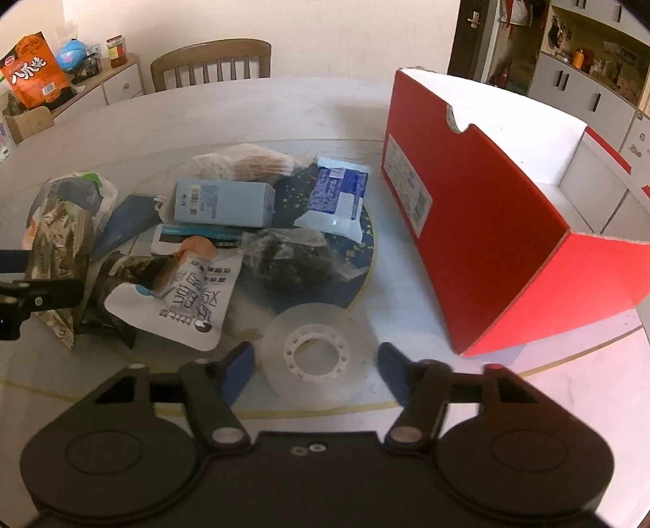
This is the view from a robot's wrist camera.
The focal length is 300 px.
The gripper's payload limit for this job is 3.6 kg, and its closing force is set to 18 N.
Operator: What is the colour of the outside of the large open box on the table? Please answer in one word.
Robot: Red
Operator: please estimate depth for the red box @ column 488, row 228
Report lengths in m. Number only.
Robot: 0.135
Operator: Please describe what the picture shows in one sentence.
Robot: The picture shows a dark two-fingered gripper before a round table holding assorted packets and a large open box, with a chair and cabinets in the background.
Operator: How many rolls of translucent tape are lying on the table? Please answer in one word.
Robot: One
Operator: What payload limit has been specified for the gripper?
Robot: The specified payload limit for the gripper is 3.6 kg.
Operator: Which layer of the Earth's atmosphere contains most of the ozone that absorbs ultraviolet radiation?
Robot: Most of the atmosphere's ozone is found in the stratosphere.
